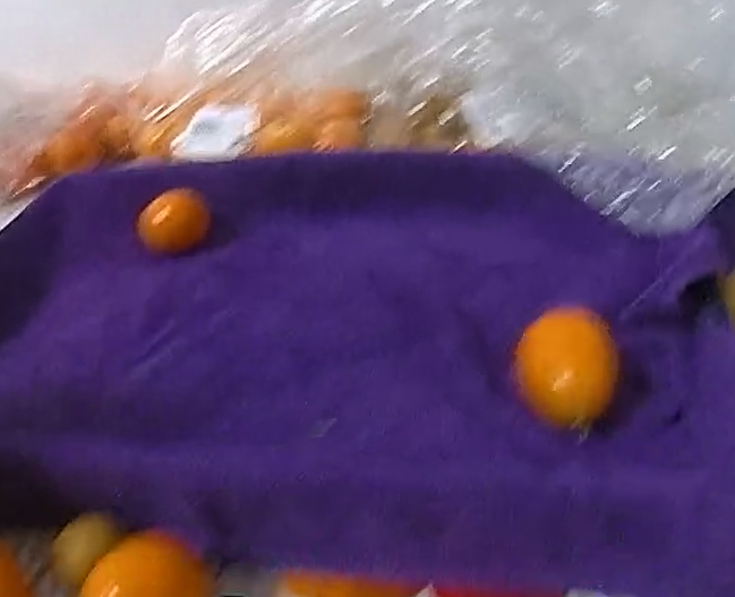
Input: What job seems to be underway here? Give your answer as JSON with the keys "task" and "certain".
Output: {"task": "possibly sorting or picking up round fruit-like items", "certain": false}
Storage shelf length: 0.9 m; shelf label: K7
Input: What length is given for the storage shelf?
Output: The storage shelf's length is given as 0.9 m.
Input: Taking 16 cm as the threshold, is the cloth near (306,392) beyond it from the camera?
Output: yep
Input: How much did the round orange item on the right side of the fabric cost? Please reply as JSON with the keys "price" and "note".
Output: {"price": null, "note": "The photo doesn't show what it cost, so I can't tell."}
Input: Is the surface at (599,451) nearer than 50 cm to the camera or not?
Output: yep
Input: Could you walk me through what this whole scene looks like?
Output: A purple cloth covers most of the view, with two round orange fruit-like items resting on it. Behind it is shiny clear plastic with more orange items showing around or through it. Along the bottom edge are more round items, one of them a duller yellowish colour, and some orange and red strips, and the picture is a bit blurry.
